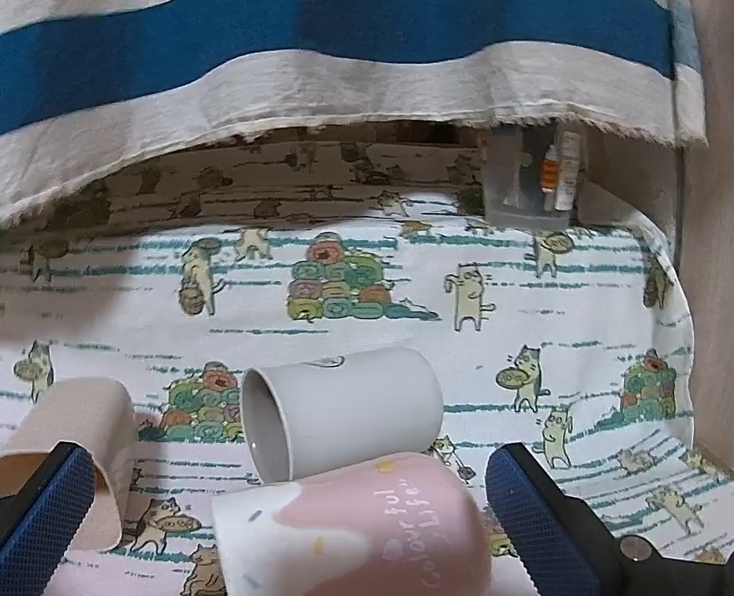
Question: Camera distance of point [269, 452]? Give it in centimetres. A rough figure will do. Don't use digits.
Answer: twenty-nine centimetres

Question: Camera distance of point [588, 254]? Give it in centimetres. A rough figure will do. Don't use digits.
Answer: thirty-five centimetres

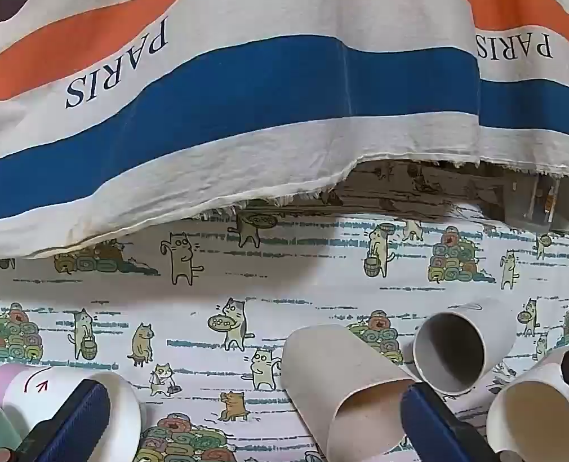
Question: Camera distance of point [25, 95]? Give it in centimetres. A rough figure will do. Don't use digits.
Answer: twenty-five centimetres

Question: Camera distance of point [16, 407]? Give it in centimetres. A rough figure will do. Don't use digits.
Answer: fourteen centimetres

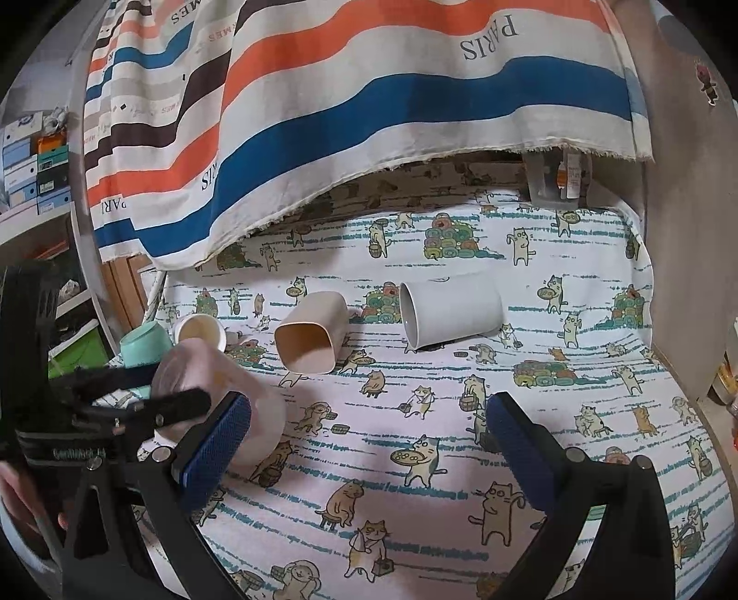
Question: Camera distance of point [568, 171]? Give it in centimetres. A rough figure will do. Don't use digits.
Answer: twenty-five centimetres

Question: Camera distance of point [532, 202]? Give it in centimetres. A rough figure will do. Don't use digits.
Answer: thirty-two centimetres

